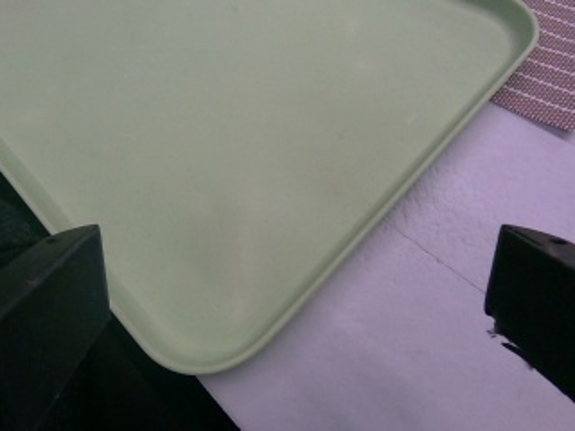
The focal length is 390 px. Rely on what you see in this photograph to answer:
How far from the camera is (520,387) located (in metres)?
0.153

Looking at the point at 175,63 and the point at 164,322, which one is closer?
the point at 164,322

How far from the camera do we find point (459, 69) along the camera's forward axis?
222mm

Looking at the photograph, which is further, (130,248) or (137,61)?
(137,61)

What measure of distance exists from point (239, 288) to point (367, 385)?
0.065 meters

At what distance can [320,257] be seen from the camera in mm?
177

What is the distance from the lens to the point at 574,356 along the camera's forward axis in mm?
76

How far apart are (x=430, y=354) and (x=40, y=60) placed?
293 mm

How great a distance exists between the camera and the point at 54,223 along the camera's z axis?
18.9 centimetres

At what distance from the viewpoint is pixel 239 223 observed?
18.7cm

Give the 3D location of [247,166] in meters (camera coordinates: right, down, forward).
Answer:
(-0.021, -0.026, 0.202)

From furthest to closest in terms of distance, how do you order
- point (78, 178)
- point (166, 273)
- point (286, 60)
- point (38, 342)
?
point (286, 60) → point (78, 178) → point (166, 273) → point (38, 342)

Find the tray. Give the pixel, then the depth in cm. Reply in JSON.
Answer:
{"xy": [239, 135], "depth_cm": 21.1}

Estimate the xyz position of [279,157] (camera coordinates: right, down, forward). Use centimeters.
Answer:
(-0.5, -3.0, 20.3)

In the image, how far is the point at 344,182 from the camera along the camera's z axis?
194 millimetres

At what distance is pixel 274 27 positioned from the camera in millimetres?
248

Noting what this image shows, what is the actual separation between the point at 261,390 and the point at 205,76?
178 millimetres

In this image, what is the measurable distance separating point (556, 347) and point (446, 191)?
12.1 centimetres
